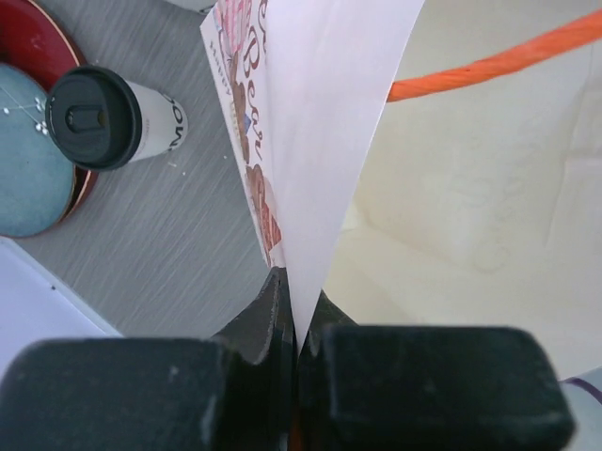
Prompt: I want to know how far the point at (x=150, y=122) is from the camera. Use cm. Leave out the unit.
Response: 33.1

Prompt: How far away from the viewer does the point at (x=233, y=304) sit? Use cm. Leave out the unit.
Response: 45.5

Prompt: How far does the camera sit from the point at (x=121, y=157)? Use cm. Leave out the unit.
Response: 31.5

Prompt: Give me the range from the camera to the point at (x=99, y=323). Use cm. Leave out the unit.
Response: 52.7

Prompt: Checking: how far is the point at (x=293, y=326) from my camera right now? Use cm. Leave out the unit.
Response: 9.2

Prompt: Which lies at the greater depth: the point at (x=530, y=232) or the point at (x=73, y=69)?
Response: point at (x=530, y=232)

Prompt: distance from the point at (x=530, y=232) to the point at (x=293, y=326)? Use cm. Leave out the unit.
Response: 36.0

